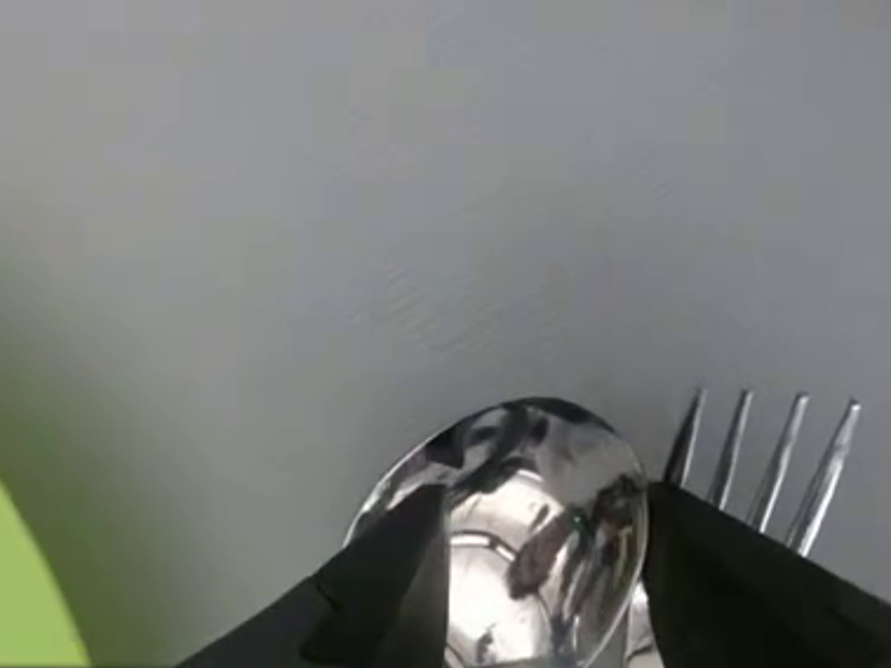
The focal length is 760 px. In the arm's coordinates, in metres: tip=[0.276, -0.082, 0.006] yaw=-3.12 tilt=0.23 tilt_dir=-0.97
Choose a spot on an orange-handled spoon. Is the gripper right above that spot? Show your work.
Orange-handled spoon: at (511, 546)
Going straight down, the gripper lands at: (541, 503)
Gap right in the image ≈ -0.004 m
Gap up in the image ≈ -0.007 m
Image right, in the arm's axes = (cos(yaw), sin(yaw)) = (cos(-3.12), sin(-3.12)) = (-1.000, -0.022)
Image up, in the arm's axes = (-sin(yaw), cos(yaw)) = (0.022, -1.000)
Move = gap right · image right + gap up · image up = -0.004 · (-1.000, -0.022) + (-0.007) · (0.022, -1.000) = (0.004, 0.007) m
Goal = tip + move = (0.276, -0.082) + (0.004, 0.007) = (0.280, -0.075) m
Distance to move = √(0.004² + 0.007²) = 0.008 m
Lined up (within 0.02 m)? 0.008 < 0.02, so yes
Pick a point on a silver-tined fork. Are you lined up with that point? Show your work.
Silver-tined fork: at (776, 462)
Going straight down, the gripper lands at: (541, 503)
Gap right in the image ≈ 0.035 m
Gap up in the image ≈ 0.005 m
Image right, in the arm's axes = (cos(yaw), sin(yaw)) = (cos(-3.12), sin(-3.12)) = (-1.000, -0.022)
Image up, in the arm's axes = (-sin(yaw), cos(yaw)) = (0.022, -1.000)
Move = gap right · image right + gap up · image up = 0.035 · (-1.000, -0.022) + 0.005 · (0.022, -1.000) = (-0.035, -0.006) m
Goal = tip + move = (0.276, -0.082) + (-0.035, -0.006) = (0.241, -0.088) m
Distance to move = √((-0.035)² + (-0.006)²) = 0.036 m
Lined up (within 0.02 m)? 0.036 ≥ 0.02, so no
